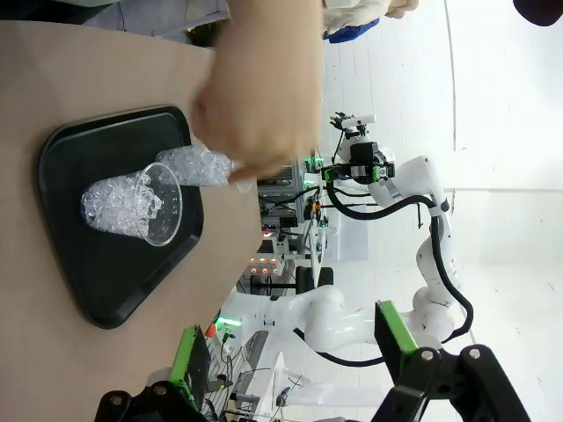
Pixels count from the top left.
Range to the spot at pixel (376, 105)?
1. 8.2 m
2. 1.8 m
3. 3.8 m
Answer:
3
Range to the spot at pixel (456, 45)?
1. 1.5 m
2. 3.1 m
Answer:
2
Range to the spot at pixel (297, 266)?
1. 1.9 m
2. 3.9 m
Answer:
2
Range to the spot at pixel (252, 283)?
1. 2.5 m
2. 1.7 m
3. 3.7 m
Answer:
3
